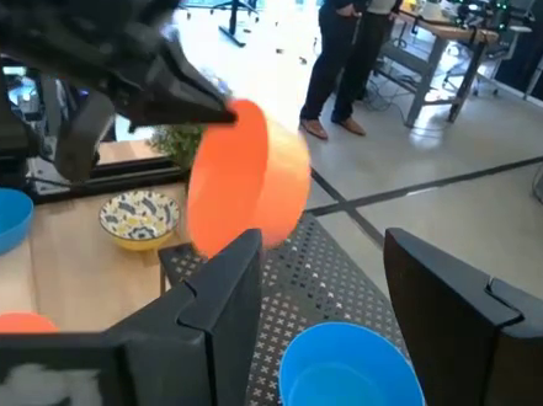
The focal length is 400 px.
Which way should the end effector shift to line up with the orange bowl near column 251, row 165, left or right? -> Left, no doubt.
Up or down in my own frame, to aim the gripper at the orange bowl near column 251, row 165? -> The gripper should go down.
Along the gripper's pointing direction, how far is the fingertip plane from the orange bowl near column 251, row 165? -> Approximately 8.0 in.
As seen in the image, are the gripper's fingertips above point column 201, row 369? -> Yes.
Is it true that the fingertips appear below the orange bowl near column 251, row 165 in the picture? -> Yes.
